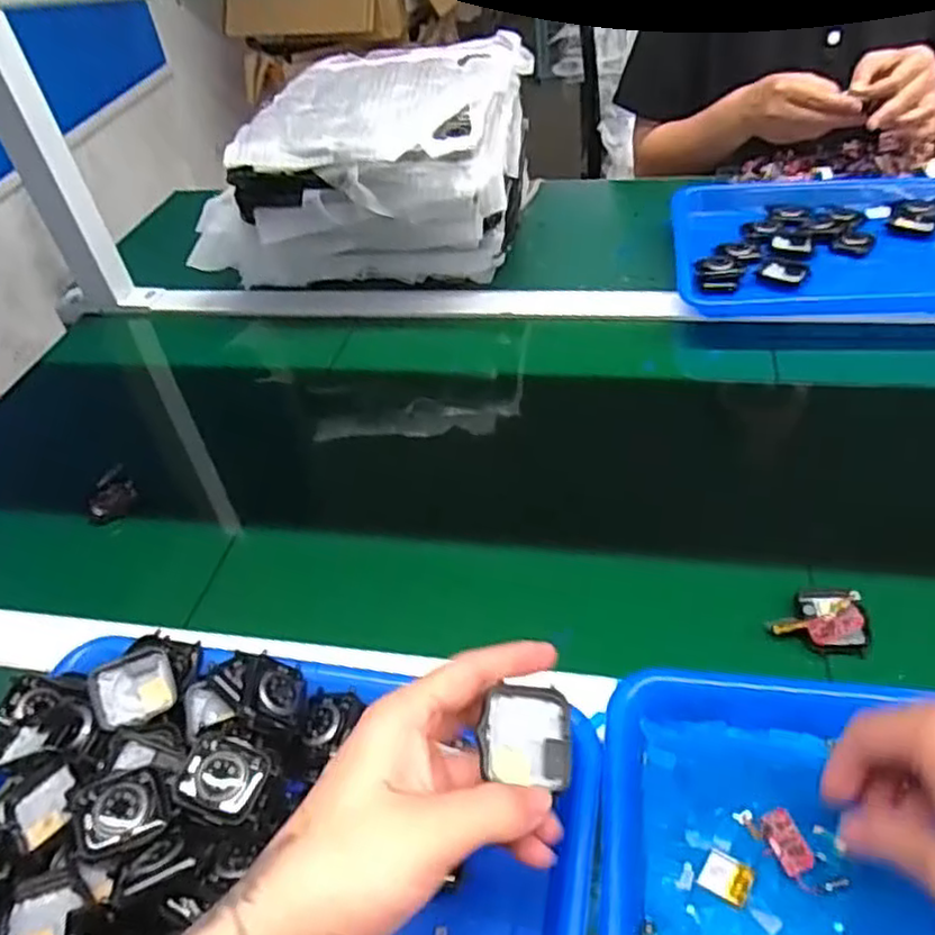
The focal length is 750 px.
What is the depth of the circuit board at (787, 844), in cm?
36.1
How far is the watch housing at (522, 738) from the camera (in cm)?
31.2
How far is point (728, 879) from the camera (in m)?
0.35
